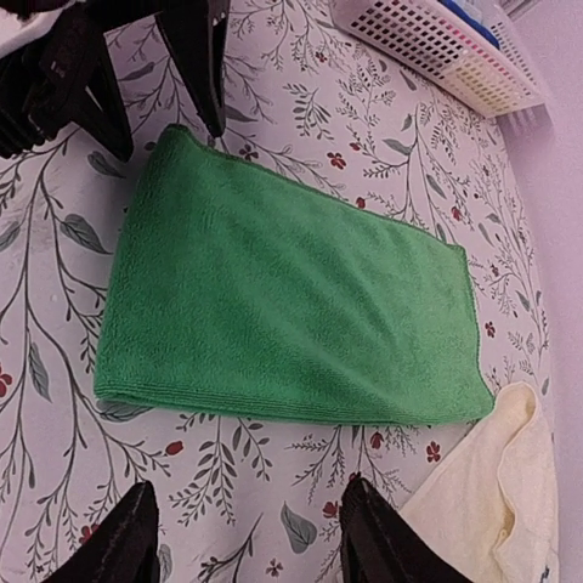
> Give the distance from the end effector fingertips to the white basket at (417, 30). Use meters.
0.448 m
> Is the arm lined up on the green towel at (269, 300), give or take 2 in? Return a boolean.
true
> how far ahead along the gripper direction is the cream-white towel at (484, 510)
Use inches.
4.1 in
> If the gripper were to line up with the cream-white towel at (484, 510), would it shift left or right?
right
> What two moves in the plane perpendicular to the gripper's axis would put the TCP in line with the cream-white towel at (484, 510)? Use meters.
right: 0.199 m; down: 0.196 m
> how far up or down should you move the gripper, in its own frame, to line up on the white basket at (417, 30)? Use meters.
up: 0.182 m
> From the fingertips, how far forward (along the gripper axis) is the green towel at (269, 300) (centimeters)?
14.0 cm
